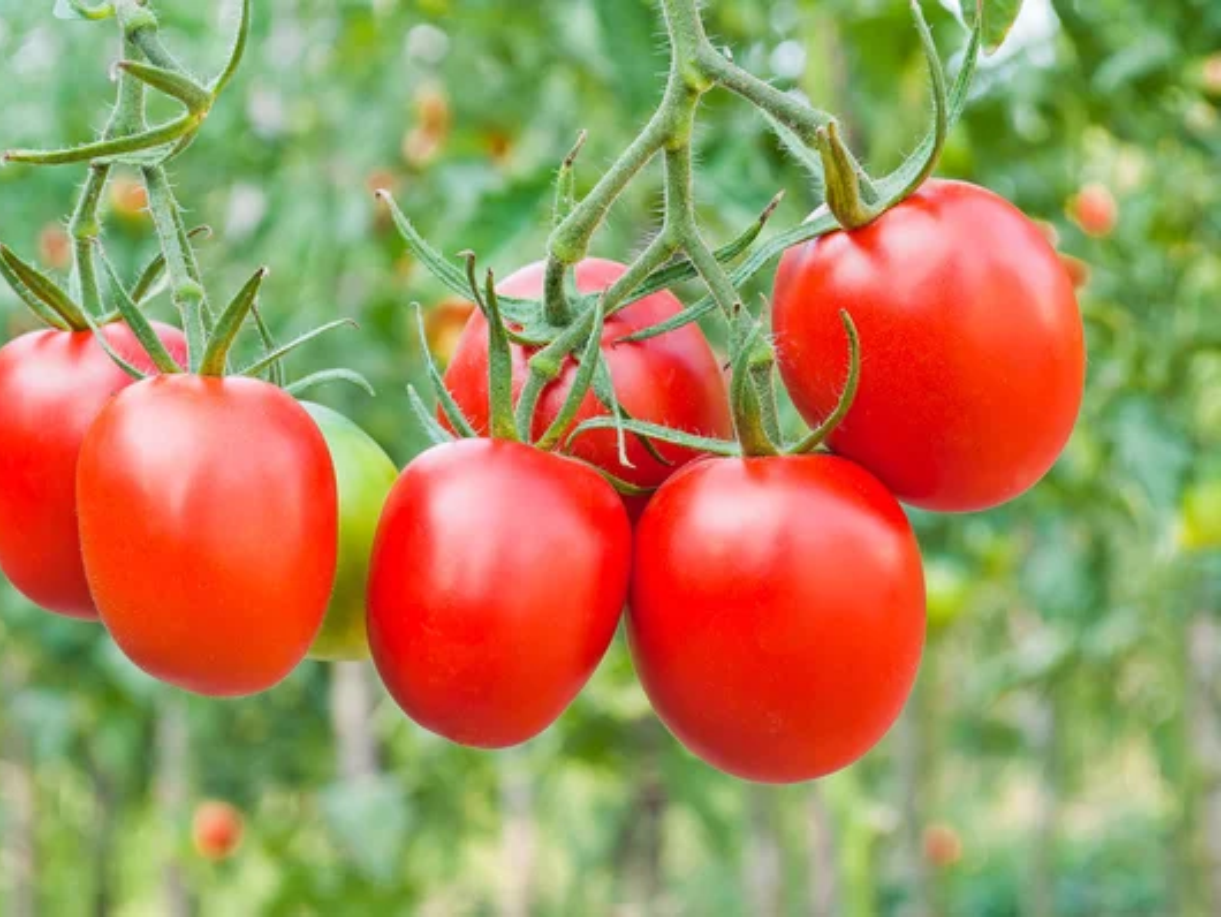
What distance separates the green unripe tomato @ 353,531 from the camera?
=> 47.0 centimeters
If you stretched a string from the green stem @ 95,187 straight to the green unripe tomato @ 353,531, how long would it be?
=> 8.4 centimeters
